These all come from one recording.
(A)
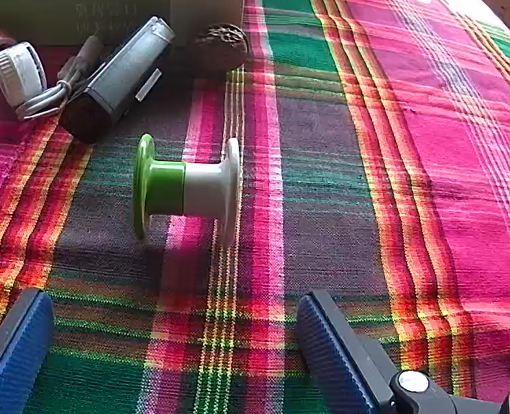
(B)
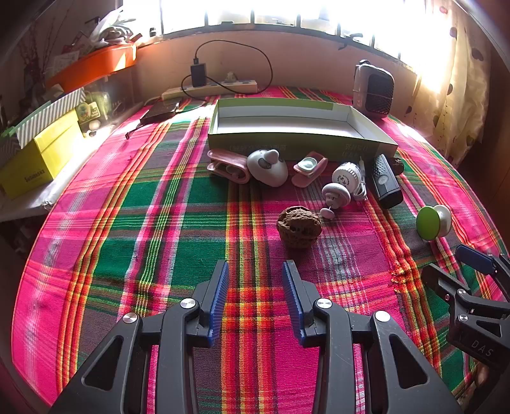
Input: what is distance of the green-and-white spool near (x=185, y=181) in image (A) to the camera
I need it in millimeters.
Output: approximately 124 millimetres
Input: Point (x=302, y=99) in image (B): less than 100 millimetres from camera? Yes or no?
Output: no
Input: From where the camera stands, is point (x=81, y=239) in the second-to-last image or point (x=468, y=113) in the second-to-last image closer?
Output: point (x=81, y=239) in the second-to-last image
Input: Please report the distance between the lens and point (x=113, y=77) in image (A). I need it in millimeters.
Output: approximately 152 millimetres
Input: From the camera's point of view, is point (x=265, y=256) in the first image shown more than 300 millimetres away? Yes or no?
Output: no
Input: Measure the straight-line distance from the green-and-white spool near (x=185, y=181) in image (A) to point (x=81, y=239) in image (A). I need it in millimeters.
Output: approximately 42 millimetres
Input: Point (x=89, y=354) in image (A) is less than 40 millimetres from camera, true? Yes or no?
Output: no
